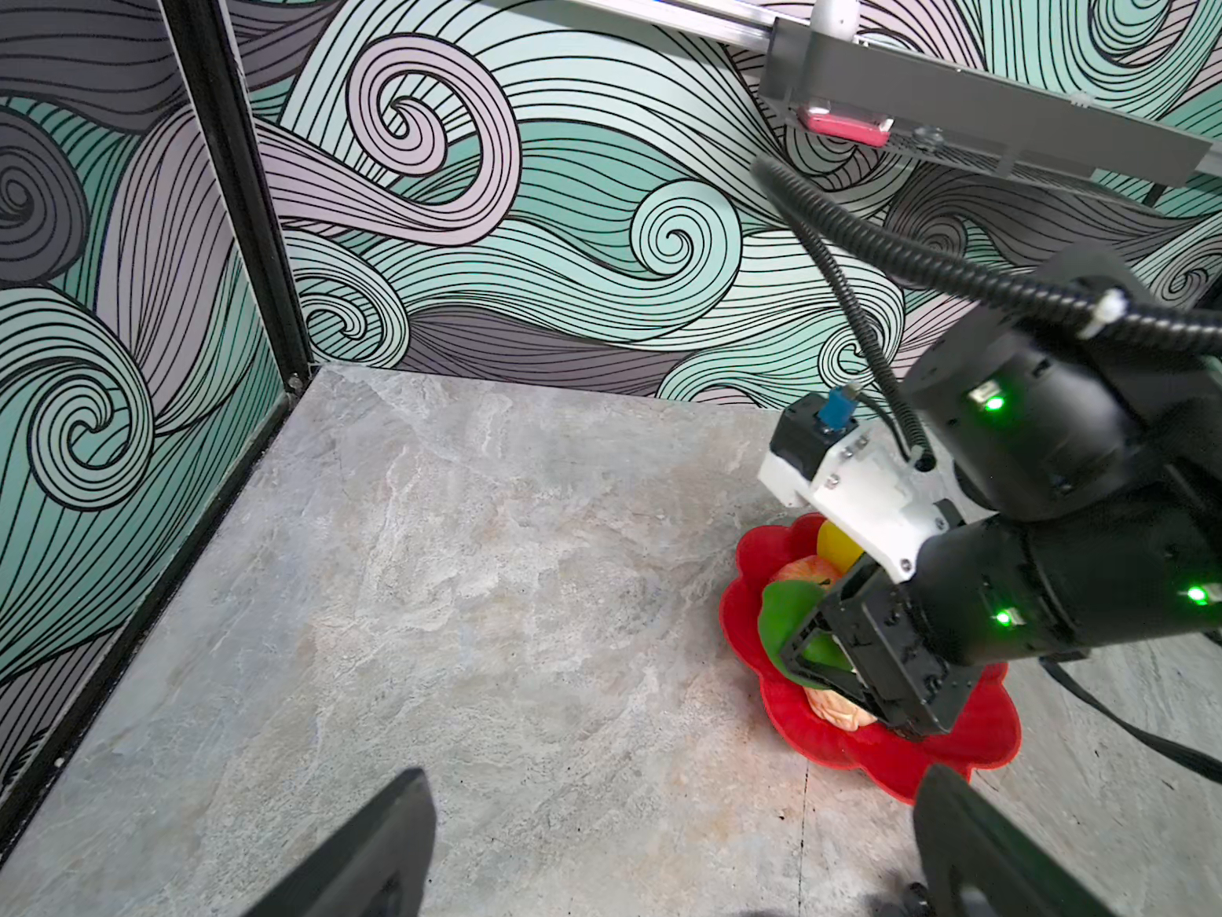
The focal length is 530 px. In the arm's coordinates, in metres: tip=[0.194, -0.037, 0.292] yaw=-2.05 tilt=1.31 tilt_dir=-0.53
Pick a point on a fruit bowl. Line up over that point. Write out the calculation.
Fruit bowl: pixel (980, 744)
Where the gripper would land: below the picture
Offset right in the picture ~ 0.295 m
Offset up in the picture ~ 0.141 m
Picture right, in the arm's axes = (cos(yaw), sin(yaw)) = (cos(-2.05), sin(-2.05)) = (-0.461, -0.887)
Picture up, in the arm's axes = (-sin(yaw), cos(yaw)) = (0.887, -0.461)
Move = offset right * picture right + offset up * picture up = 0.295 * (-0.461, -0.887) + 0.141 * (0.887, -0.461) = (-0.011, -0.327) m
Target = tip + move = (0.194, -0.037) + (-0.011, -0.327) = (0.183, -0.364) m
Length of the move = sqrt((-0.011)**2 + (-0.327)**2) = 0.327 m
Already lined up (within 0.02 m)? 0.327 >= 0.02, so no
